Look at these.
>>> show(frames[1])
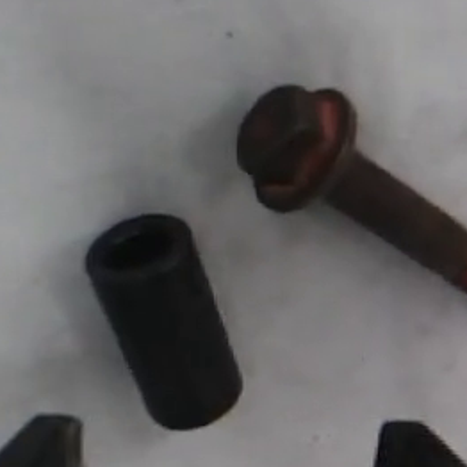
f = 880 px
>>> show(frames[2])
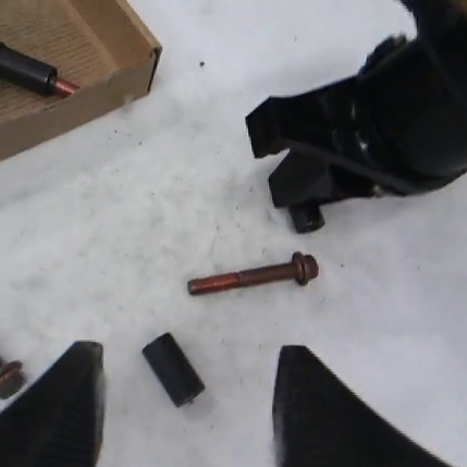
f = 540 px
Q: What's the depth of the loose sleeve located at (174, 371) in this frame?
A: 10 inches
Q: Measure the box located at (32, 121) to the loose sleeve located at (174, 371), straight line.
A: 6 inches
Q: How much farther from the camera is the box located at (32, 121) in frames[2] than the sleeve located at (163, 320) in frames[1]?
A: 6 inches
